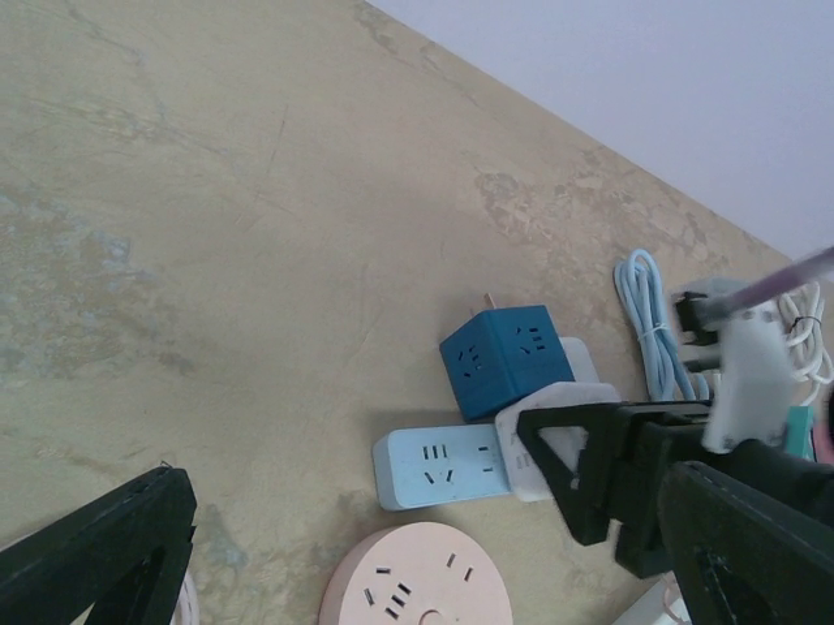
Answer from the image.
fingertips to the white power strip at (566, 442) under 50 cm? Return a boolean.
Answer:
True
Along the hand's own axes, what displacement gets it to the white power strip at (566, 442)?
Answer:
7.6 cm to the right, 10.6 cm down, 14.4 cm forward
